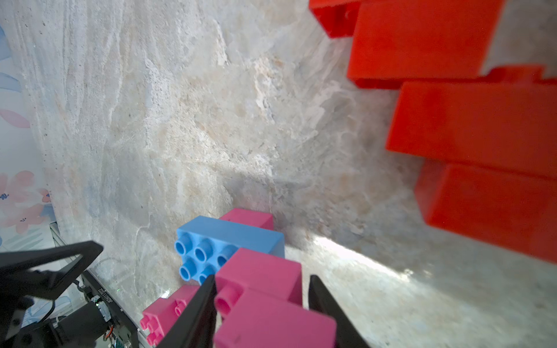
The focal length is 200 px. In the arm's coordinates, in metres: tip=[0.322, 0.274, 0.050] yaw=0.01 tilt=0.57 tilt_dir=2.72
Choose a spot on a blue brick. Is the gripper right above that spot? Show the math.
Blue brick: pixel (211, 238)
Spot straight below the gripper: (296, 246)
Gap right in the image ≈ -0.035 m
Gap up in the image ≈ 0.014 m
Image right, in the arm's axes = (cos(yaw), sin(yaw)) = (cos(0.01), sin(0.01)) = (1.000, 0.010)
Image up, in the arm's axes = (-sin(yaw), cos(yaw)) = (-0.010, 1.000)
Move = gap right * image right + gap up * image up = -0.035 * (1.000, 0.010) + 0.014 * (-0.010, 1.000) = (-0.035, 0.014) m
Goal = tip + move = (0.322, 0.274) + (-0.035, 0.014) = (0.287, 0.288) m
Length of the move = sqrt((-0.035)^2 + 0.014^2) = 0.038 m
Lined up (within 0.02 m)? 0.038 >= 0.02, so no
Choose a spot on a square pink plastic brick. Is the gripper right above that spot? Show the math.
Square pink plastic brick: pixel (256, 219)
Spot straight below the gripper: (296, 246)
Gap right in the image ≈ -0.025 m
Gap up in the image ≈ 0.015 m
Image right, in the arm's axes = (cos(yaw), sin(yaw)) = (cos(0.01), sin(0.01)) = (1.000, 0.010)
Image up, in the arm's axes = (-sin(yaw), cos(yaw)) = (-0.010, 1.000)
Move = gap right * image right + gap up * image up = -0.025 * (1.000, 0.010) + 0.015 * (-0.010, 1.000) = (-0.025, 0.015) m
Goal = tip + move = (0.322, 0.274) + (-0.025, 0.015) = (0.297, 0.289) m
Length of the move = sqrt((-0.025)^2 + 0.015^2) = 0.029 m
Lined up (within 0.02 m)? 0.029 >= 0.02, so no
